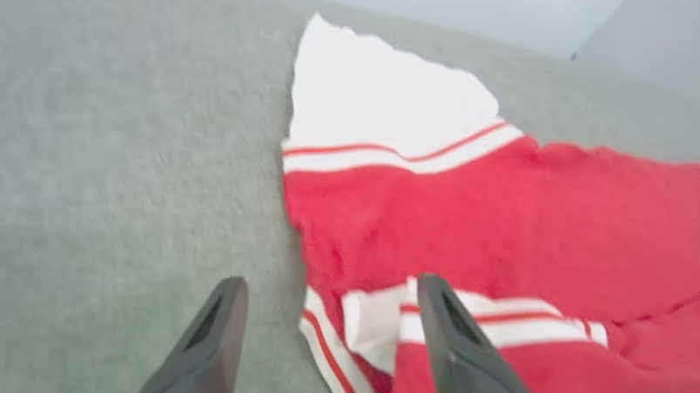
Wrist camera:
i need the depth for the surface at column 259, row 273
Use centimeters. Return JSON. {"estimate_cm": 18.1}
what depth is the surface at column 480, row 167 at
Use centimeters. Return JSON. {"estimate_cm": 25.8}
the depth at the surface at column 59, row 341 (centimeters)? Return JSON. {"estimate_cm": 14.4}
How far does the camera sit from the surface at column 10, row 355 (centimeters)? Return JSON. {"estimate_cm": 13.6}
